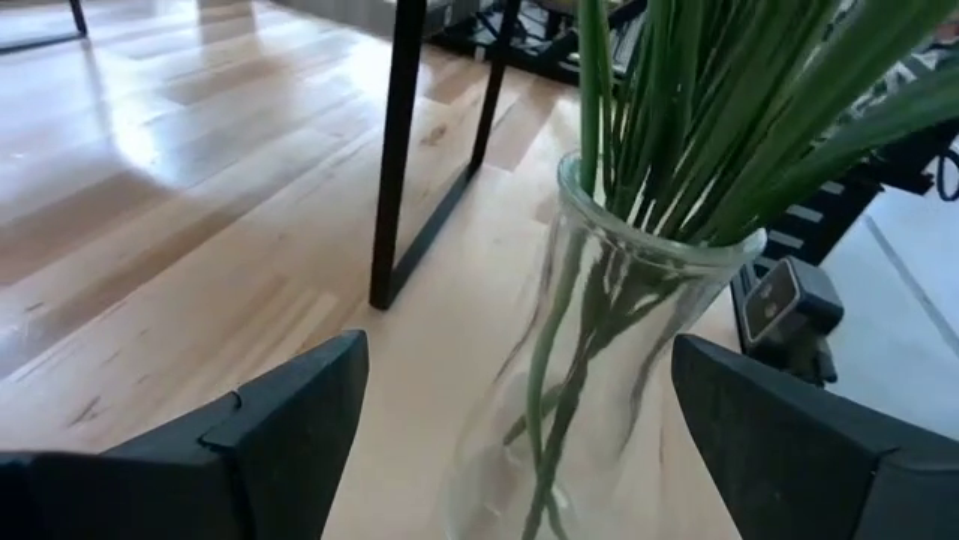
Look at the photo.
Would a move to the left bring the gripper in line with the black frame rail @ column 387, row 276?
Answer:
yes
Estimate how much forward motion is left before the fingertips draw even with the black frame rail @ column 387, row 276.
Answer:
138 mm
